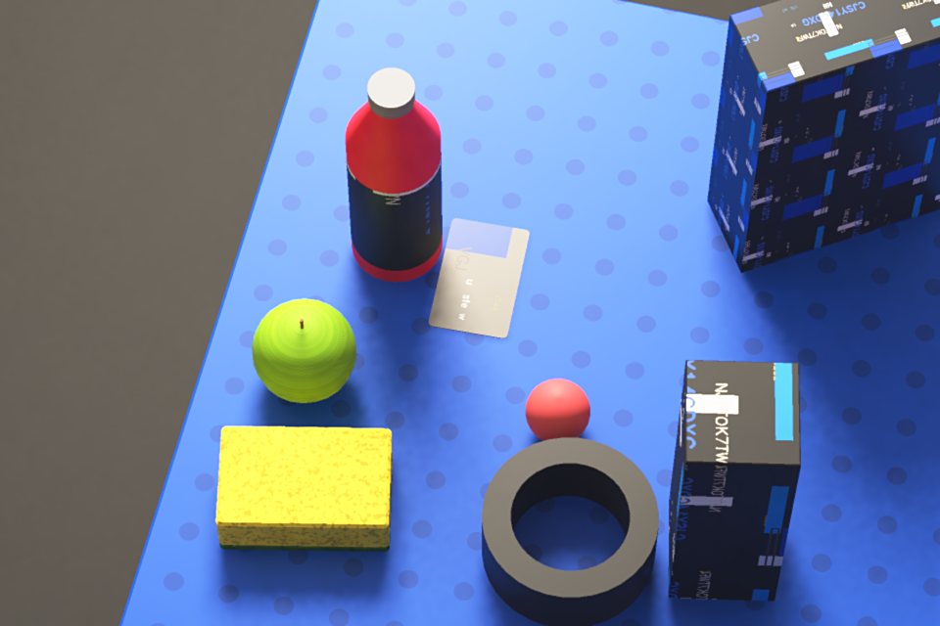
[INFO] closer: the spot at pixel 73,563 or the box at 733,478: the box at 733,478
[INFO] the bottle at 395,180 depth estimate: 2.12 meters
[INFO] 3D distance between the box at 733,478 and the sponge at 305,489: 0.30 meters
